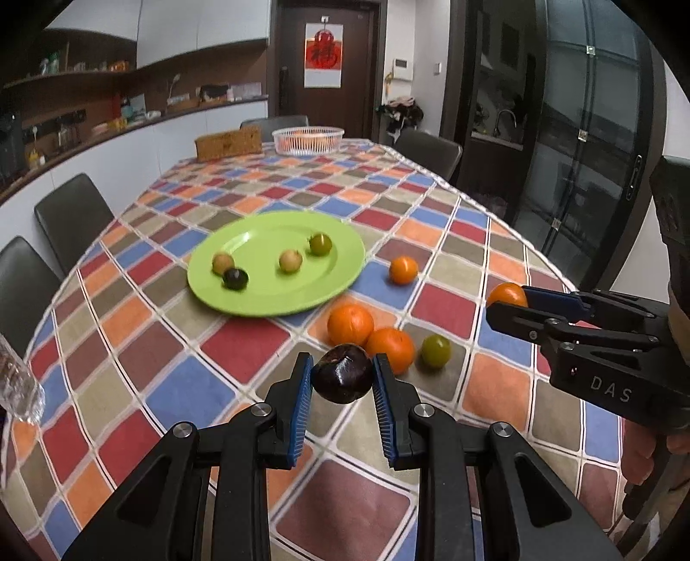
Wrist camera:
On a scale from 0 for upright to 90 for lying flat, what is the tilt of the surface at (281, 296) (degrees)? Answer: 71°.
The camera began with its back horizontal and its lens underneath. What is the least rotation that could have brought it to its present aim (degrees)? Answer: 51°.
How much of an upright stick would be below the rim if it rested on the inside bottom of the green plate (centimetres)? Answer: 1.6 centimetres.
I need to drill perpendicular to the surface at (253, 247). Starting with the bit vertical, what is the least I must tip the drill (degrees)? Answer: 2°.
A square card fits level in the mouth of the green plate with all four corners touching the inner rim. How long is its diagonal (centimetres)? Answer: 19.6 centimetres.
